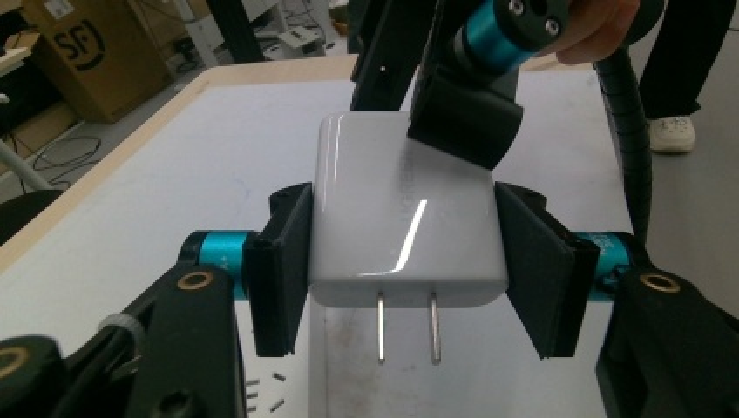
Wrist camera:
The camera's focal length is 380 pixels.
The actual distance between the point at <61, 72> and the white charger at <401, 209> is close to 2.67 m.
The camera is separated from the point at <464, 61> by 0.10 m.
As far as I can tell, the white charger at <401, 209> is 0.10 m from the camera.
The depth of the point at <122, 206> exceeds that of the point at <398, 61> by 0.22 m.
In this image, the point at <61, 72> is behind the point at <474, 274> by roughly 1.95 m.
From the camera, the point at <149, 246> is more distant than the point at <553, 229> by 0.25 m.
The direct distance between the point at <122, 206> and the point at <553, 229> works out to 0.42 m.
